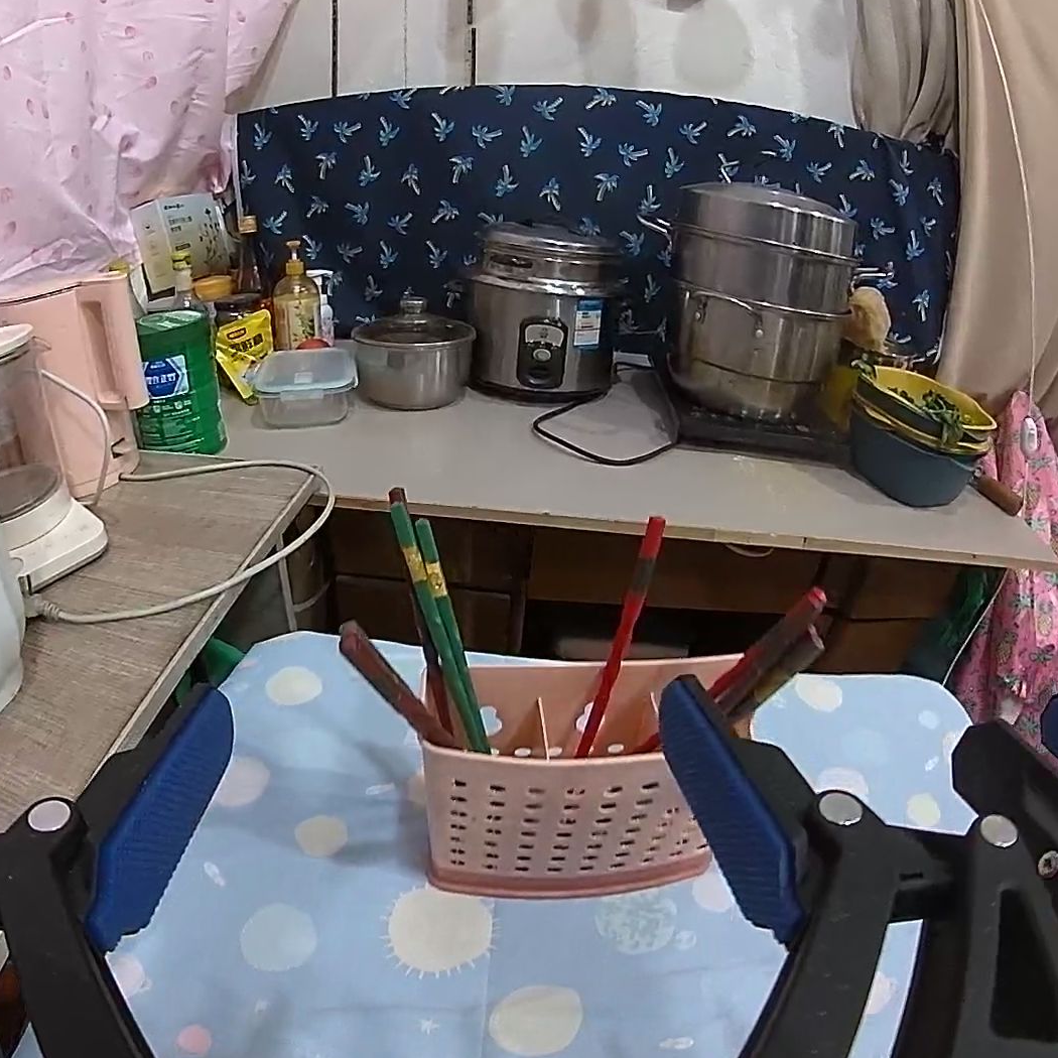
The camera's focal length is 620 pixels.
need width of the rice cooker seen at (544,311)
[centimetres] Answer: 22.0
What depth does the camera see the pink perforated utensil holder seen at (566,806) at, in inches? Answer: 11.2
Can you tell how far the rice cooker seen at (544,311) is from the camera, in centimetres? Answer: 86.0
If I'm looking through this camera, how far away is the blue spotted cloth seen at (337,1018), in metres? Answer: 0.256
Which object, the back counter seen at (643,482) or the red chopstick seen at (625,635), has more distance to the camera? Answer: back counter
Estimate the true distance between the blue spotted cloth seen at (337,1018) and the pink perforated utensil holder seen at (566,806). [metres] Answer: 0.182
